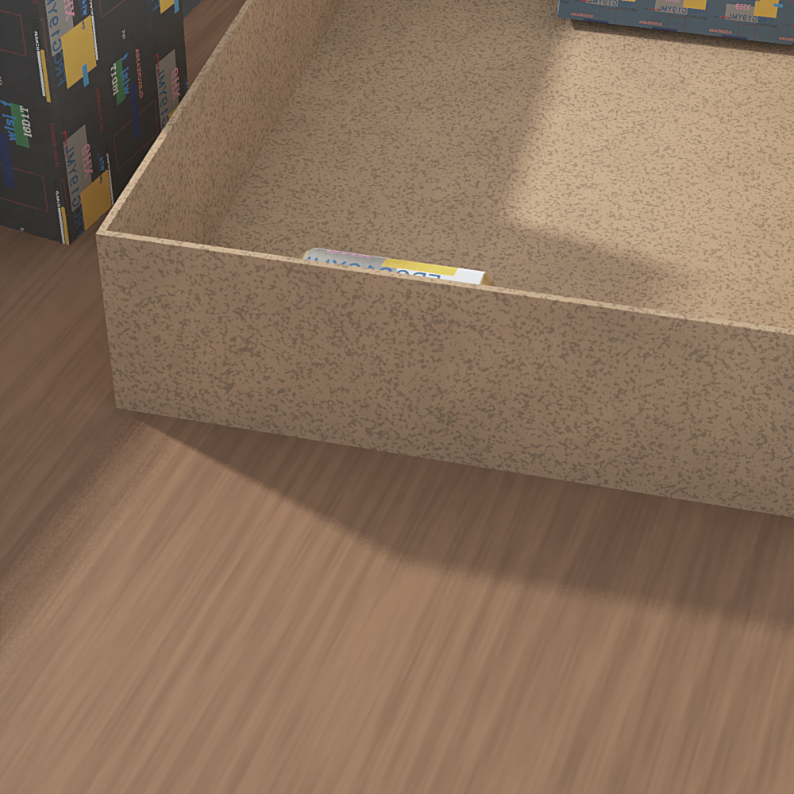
Which is closer to where the photo was taken from, pixel (487,383) or pixel (188,28)? Tell me briefly. Answer: Pixel (487,383), I think.
Which is closer to where the photo was taken from, pixel (698,96) or pixel (198,194)? Tell me briefly. Answer: Pixel (198,194), I think.
Quick one: depth of pixel (437,44)? Answer in a sentence. Answer: Its depth is about 1.29 m.
Give the depth of pixel (430,8) relative to the camera. Tell me briefly. Answer: Around 1.34 m.
how far is it pixel (430,8) to pixel (437,44)
Answer in a sentence. Answer: It comes to 0.06 m.
Give me the depth of pixel (652,124). Answer in a sentence. Answer: The camera is 1.21 m from pixel (652,124).
